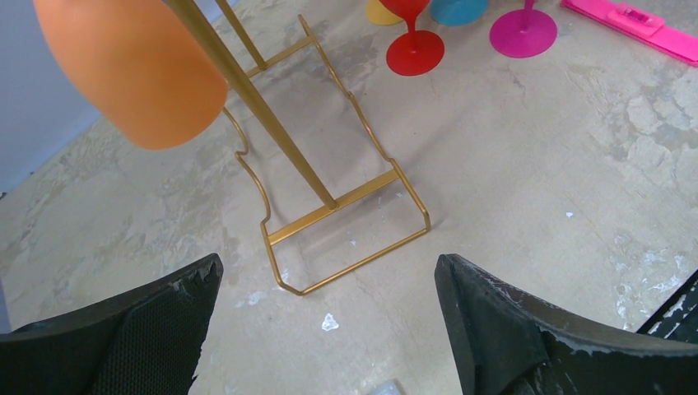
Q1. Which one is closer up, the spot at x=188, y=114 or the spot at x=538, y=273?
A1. spot at x=188, y=114

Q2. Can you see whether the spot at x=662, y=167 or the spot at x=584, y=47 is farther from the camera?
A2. spot at x=584, y=47

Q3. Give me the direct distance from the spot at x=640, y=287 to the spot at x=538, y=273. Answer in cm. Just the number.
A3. 8

